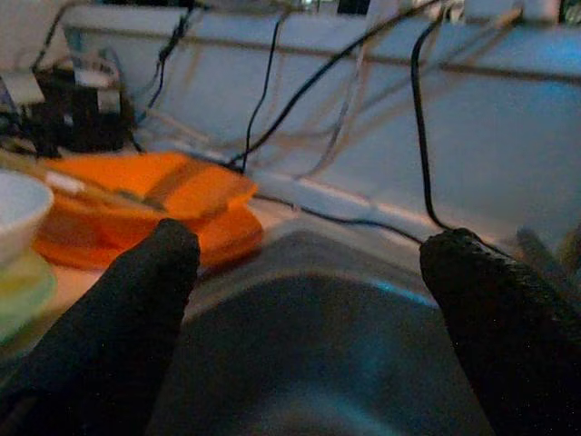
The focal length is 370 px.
Q: The surface at (x=319, y=269) is how far from the camera in mm? Number only.
A: 364
Q: The surface at (x=103, y=134) is how far from the camera in mm? Number only.
A: 621
Q: The orange dishes @ (x=153, y=199) is how far from the camera in mm? Number only.
A: 418
Q: The surface at (x=163, y=269) is how far from the camera in mm? Number only.
A: 77
Q: The surface at (x=248, y=181) is how far from the camera in mm? Number only.
A: 380
Q: The surface at (x=21, y=242) is how far from the camera in mm? Number only.
A: 213
Q: Out of the surface at (x=194, y=307) and the surface at (x=277, y=51), which is closer in?
A: surface at (x=194, y=307)
